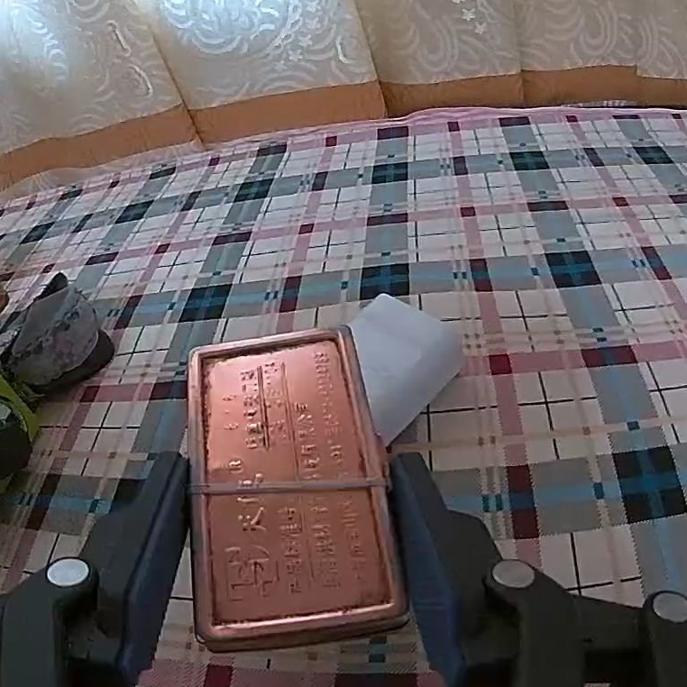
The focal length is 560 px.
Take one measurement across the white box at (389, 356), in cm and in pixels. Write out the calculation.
True size: about 3.9 cm
Opposite edges: (353, 319), (433, 400)
Apparent size = sqrt((433 - 353)^2 + (400 - 319)^2) = 114 px
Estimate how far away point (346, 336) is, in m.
0.13
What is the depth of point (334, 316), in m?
0.23
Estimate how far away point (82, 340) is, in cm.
22.8
